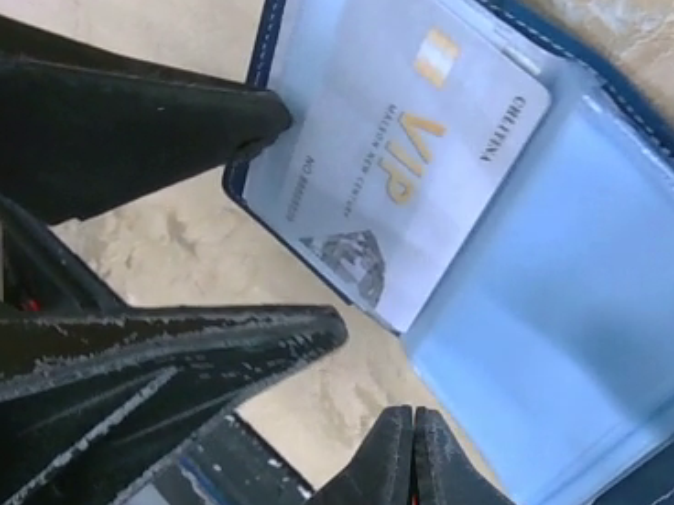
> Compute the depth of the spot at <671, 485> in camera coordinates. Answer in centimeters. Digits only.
14.9
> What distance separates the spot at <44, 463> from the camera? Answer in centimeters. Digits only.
14.9
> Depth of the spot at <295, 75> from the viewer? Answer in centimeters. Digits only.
20.1
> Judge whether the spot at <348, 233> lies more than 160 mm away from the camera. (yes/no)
Yes.
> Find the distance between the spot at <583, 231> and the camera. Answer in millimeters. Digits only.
148
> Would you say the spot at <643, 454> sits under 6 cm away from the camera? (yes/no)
No.
